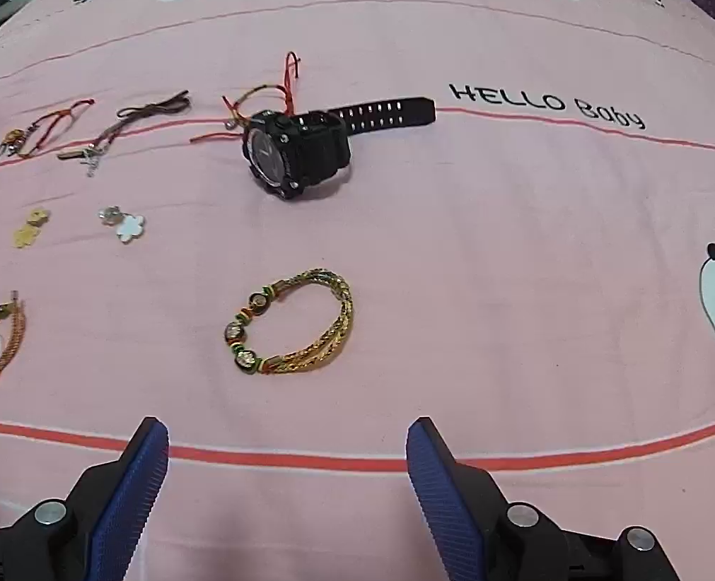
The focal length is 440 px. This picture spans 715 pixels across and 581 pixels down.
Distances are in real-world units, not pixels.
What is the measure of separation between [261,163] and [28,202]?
19.6 centimetres

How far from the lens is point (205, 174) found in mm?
271

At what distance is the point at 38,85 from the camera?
1.250 ft

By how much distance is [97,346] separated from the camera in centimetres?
20.0

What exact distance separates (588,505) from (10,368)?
1.038ft

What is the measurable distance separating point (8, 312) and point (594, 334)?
1.141ft

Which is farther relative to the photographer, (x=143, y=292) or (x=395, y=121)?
(x=395, y=121)

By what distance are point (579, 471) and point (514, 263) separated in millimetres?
114

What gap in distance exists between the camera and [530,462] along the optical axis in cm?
17.3

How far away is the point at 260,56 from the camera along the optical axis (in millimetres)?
364

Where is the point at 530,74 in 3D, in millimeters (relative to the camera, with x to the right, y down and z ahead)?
(168, -202, 350)

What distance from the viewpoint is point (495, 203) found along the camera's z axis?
0.255m

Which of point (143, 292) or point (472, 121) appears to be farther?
point (472, 121)

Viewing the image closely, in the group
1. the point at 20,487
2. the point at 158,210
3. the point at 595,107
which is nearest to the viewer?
the point at 20,487

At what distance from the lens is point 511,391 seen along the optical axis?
191 millimetres

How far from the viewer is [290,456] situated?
17.4 cm

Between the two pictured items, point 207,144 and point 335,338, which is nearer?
point 335,338

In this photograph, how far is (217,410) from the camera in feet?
0.604

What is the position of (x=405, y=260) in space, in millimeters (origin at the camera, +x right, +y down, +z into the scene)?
(26, -16, 230)

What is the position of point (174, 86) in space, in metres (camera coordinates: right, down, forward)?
(-0.159, -0.191, 0.341)

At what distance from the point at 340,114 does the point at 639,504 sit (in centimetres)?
29.2

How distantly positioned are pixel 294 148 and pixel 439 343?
0.427 feet

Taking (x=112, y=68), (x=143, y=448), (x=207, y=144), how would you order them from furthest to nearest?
(x=112, y=68) > (x=207, y=144) > (x=143, y=448)
